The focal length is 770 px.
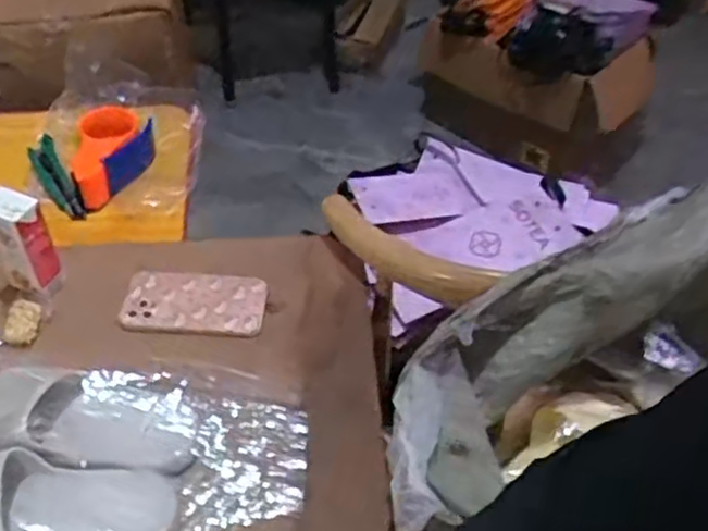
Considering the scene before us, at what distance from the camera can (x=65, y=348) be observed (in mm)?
802

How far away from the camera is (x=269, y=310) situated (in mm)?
878

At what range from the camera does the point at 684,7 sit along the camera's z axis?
2.074m

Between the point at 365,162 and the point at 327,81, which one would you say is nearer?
the point at 365,162

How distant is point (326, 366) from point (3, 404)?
1.064 ft

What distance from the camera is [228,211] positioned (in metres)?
1.831

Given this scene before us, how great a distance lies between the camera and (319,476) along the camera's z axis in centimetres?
75.0

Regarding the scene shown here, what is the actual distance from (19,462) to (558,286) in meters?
0.548

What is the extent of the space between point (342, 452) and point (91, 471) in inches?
9.41

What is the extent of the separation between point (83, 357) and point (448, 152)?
2.064 feet

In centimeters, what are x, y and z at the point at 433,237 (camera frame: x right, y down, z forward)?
(10.8, -3.8, 104.5)

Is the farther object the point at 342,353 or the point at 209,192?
the point at 209,192

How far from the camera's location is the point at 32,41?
58.55 inches

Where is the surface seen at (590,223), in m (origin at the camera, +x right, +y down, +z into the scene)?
(0.335, -0.060, 1.097)

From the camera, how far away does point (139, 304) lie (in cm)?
85.3

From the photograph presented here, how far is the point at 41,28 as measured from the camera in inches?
58.93

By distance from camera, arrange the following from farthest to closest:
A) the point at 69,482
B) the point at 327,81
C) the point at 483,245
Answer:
1. the point at 327,81
2. the point at 483,245
3. the point at 69,482

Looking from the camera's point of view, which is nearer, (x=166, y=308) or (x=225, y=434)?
(x=225, y=434)

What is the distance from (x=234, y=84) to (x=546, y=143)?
2.668 ft

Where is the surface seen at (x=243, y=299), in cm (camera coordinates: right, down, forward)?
(-12.5, 3.8, 85.8)

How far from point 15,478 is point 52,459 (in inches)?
1.36

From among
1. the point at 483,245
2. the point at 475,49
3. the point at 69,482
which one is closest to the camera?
the point at 69,482

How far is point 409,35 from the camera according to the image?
2009mm
